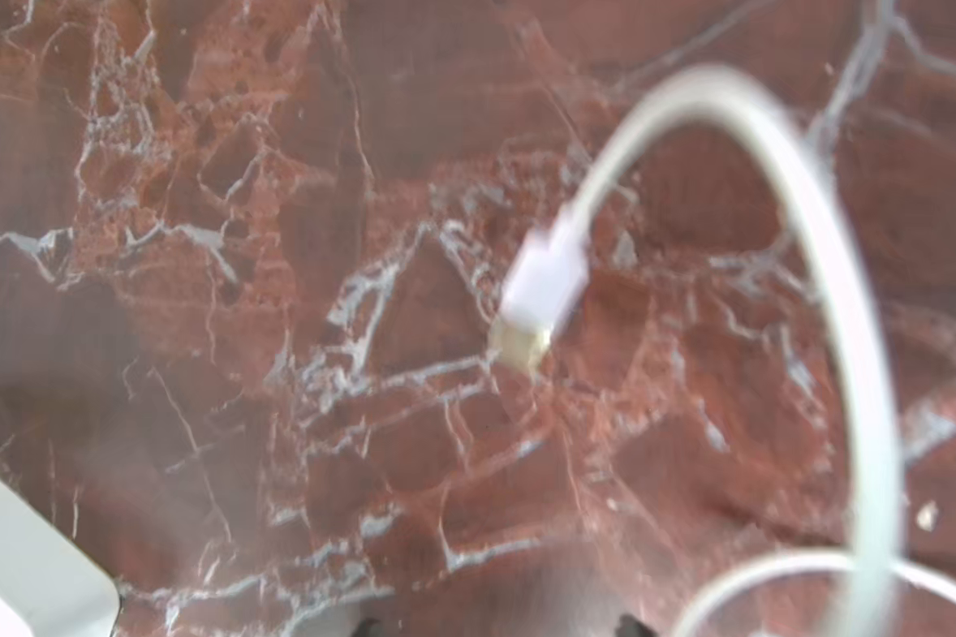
longest dimension the plug @ (544, 281)
Reply in plain English.
Answer: I'd say 4.3 cm.
Ignore everything else; how wide is the plug @ (544, 281)? Reply in plain English.
Answer: Approximately 2.1 cm.
Range to the plug @ (544, 281)? Reply in plain English.
Answer: Depth: 15.7 cm.
